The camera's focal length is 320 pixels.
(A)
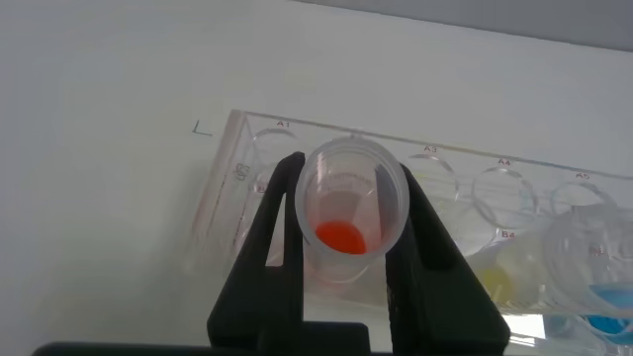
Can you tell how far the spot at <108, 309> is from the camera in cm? 18.9 cm
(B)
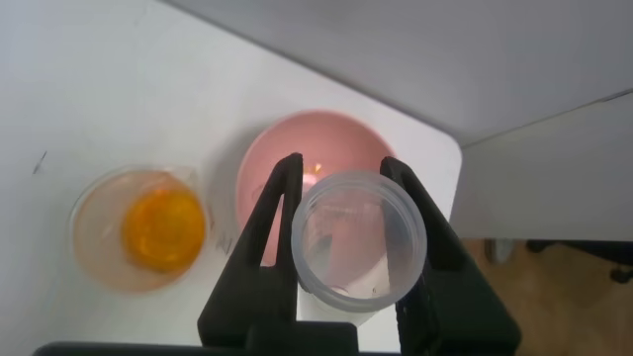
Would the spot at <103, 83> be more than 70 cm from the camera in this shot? no
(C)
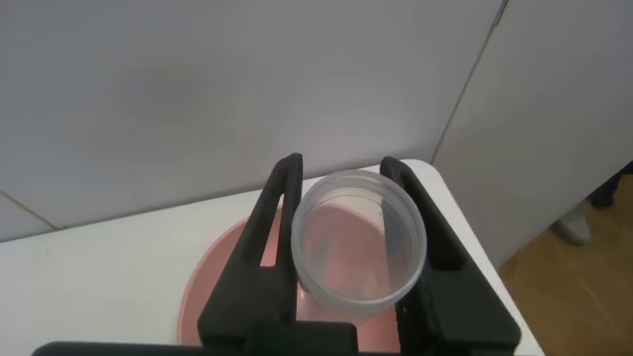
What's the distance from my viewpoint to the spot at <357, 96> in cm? 26.8 cm
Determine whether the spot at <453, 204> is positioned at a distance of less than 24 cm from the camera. no
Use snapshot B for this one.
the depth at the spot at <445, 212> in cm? 37.8 cm
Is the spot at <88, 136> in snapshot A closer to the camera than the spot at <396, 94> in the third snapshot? yes
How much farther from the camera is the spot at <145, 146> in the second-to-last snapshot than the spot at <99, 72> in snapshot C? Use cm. 9.9 cm
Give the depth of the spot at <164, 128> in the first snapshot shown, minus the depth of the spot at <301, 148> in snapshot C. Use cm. -6.1 cm
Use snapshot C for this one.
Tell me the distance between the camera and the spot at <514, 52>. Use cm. 27.4 cm
